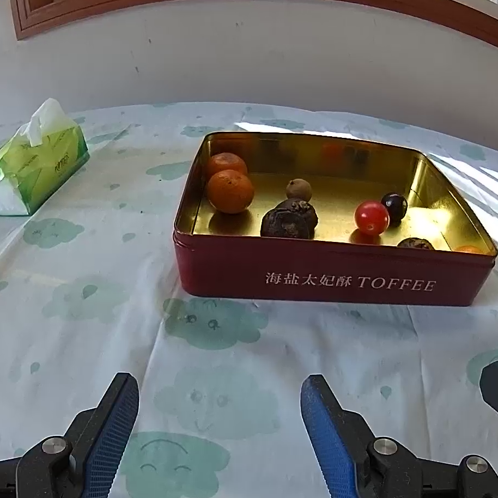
camera to the orange at pixel [230, 189] distance pls
[cm] No need to be exact.
Answer: Approx. 28 cm
Measure the width of the orange at pixel [230, 189] from the image. [cm] No need to be exact.
Answer: Approx. 4 cm
Find the distance between the green tissue pack at pixel [24, 172] and the camera. [cm] No need to be exact.
Answer: Approx. 30 cm
